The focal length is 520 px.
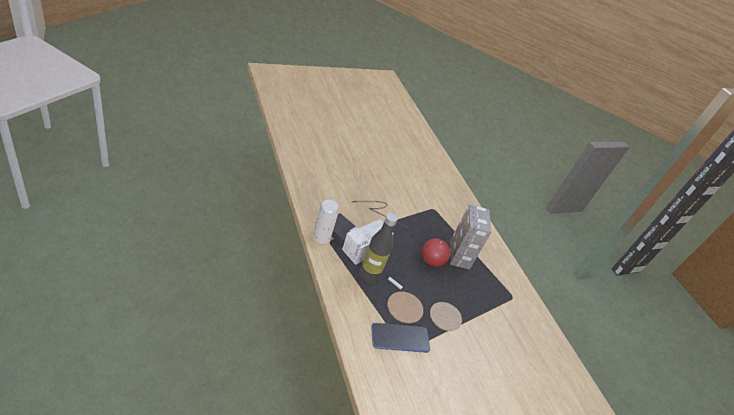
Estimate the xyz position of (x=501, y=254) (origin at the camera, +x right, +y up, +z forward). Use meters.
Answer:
(0.426, -0.149, 1.642)

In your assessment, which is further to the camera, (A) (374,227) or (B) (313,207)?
(B) (313,207)

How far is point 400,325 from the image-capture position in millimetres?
1339

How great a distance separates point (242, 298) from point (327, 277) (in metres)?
0.756

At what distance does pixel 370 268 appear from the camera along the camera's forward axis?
1387 mm

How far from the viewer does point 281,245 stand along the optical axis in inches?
89.90

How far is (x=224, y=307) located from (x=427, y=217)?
87.6 centimetres

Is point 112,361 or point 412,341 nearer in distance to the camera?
point 412,341

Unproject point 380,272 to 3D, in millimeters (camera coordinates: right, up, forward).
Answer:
(36, -177, 1407)

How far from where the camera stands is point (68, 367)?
5.538ft

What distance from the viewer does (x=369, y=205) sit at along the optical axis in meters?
1.657

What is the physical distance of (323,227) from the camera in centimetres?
143.8

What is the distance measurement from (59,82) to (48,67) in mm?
117

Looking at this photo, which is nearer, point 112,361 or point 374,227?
point 374,227

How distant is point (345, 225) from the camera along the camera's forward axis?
1.527 metres

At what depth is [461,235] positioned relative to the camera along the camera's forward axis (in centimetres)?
150.6

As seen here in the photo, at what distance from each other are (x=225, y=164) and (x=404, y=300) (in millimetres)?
1488
